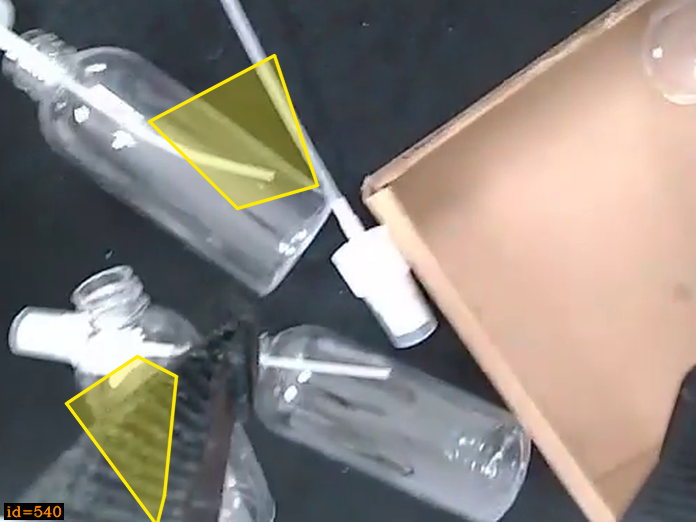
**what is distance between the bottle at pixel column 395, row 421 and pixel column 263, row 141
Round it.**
Somewhere around 11 centimetres.

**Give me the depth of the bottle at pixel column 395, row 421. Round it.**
Maybe 22 centimetres.

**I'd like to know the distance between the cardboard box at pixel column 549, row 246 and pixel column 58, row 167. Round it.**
Best guess: 18 centimetres.

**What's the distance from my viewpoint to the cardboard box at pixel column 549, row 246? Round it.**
About 23 centimetres.

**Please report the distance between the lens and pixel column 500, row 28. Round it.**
It's about 22 centimetres away.

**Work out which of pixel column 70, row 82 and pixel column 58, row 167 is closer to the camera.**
Pixel column 70, row 82 is the nearer one.

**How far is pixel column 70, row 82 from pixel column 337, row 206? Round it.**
9 centimetres or so.

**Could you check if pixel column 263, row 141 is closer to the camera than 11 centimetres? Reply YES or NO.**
NO.

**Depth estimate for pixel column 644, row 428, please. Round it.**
25 centimetres, roughly.

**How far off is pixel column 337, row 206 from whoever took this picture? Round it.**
The camera is 22 centimetres from pixel column 337, row 206.

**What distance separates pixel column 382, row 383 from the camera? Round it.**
I'd estimate 22 centimetres.

